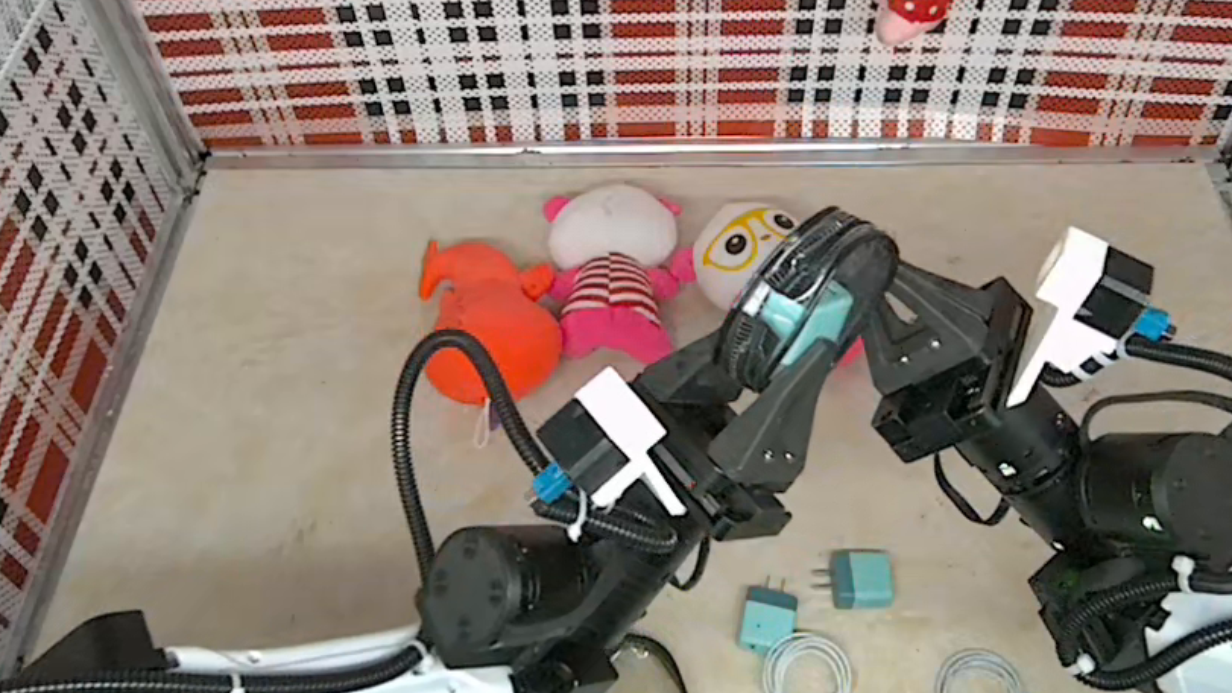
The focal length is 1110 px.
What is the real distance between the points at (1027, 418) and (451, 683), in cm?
32.3
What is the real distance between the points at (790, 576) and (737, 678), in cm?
9.3
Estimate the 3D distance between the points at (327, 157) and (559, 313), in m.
0.430
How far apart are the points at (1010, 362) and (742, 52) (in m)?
0.695
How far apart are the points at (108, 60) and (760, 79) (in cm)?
67.7
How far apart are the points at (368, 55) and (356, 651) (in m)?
0.790
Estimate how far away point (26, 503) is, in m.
0.977
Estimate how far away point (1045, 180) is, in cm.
123.2
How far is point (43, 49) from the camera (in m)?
1.014
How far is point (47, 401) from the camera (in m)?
1.014
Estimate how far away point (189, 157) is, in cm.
124.5
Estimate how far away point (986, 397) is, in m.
0.549
